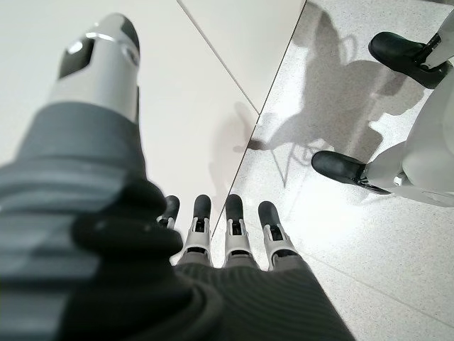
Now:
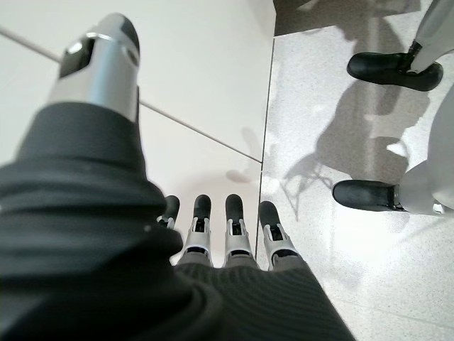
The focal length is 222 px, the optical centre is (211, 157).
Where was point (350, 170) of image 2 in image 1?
[334, 143]
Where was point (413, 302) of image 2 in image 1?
[343, 258]
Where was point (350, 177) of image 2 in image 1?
[333, 148]
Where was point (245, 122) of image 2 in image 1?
[258, 67]
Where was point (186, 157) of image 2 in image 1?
[201, 78]
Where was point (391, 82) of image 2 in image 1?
[403, 70]
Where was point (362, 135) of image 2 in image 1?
[357, 114]
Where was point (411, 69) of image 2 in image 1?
[425, 62]
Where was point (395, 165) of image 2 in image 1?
[374, 148]
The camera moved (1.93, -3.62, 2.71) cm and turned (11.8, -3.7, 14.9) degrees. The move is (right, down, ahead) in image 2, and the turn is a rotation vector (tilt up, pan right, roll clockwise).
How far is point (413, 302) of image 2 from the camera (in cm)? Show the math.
In image 1: (343, 258)
Lens distortion: too large to triangulate
Depth ≈ 47.3 cm
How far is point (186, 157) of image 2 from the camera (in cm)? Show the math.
In image 1: (201, 78)
Lens distortion: small
Without the rotation = (201, 78) rotated by (-11.8, 3.7, -14.9) degrees = (202, 129)
Shift in y = 129 - 157 = -28 px
Pixels from centre = 129 - 157 = -28 px
Depth = (focal length × move down - pixels from centre × move ahead) / shift = (222 × (-3.62) - (-28) × 2.71) / (-28) = (-803.64 - (-75.88)) / (-28) = -727.76 / (-28) = 26.0 cm
